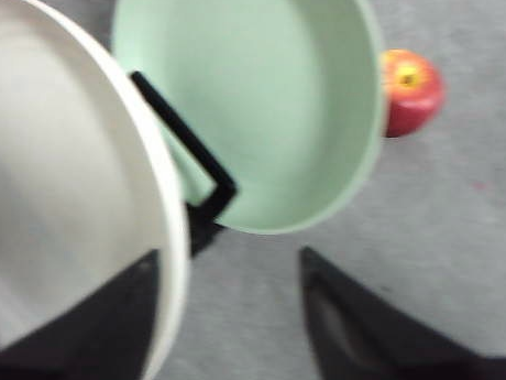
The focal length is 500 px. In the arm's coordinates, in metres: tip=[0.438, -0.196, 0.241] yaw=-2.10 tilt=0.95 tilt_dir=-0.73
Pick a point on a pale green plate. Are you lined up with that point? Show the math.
Pale green plate: at (251, 64)
Going straight down, the gripper lands at: (184, 327)
Error right in the image ≈ 0.042 m
Error up in the image ≈ 0.175 m
Image right, in the arm's axes = (cos(yaw), sin(yaw)) = (cos(-2.10), sin(-2.10)) = (-0.505, -0.863)
Image up, in the arm's axes = (-sin(yaw), cos(yaw)) = (0.863, -0.505)
Move = error right × image right + error up × image up = 0.042 × (-0.505, -0.863) + 0.175 × (0.863, -0.505) = (0.130, -0.125) m
New position = tip + move = (0.438, -0.196) + (0.130, -0.125) = (0.568, -0.321) m
Length of the move = √(0.130² + (-0.125)²) = 0.180 m
Lined up (within 0.02 m)? 0.180 ≥ 0.02, so no
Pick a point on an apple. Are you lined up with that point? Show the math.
Apple: at (411, 93)
Going straight down, the gripper lands at: (184, 327)
Error right in the image ≈ 0.204 m
Error up in the image ≈ 0.230 m
Image right, in the arm's axes = (cos(yaw), sin(yaw)) = (cos(-2.10), sin(-2.10)) = (-0.505, -0.863)
Image up, in the arm's axes = (-sin(yaw), cos(yaw)) = (0.863, -0.505)
Move = error right × image right + error up × image up = 0.204 × (-0.505, -0.863) + 0.230 × (0.863, -0.505) = (0.095, -0.292) m
New position = tip + move = (0.438, -0.196) + (0.095, -0.292) = (0.533, -0.488) m
Length of the move = √(0.095² + (-0.292)²) = 0.307 m
Lined up (within 0.02 m)? 0.307 ≥ 0.02, so no
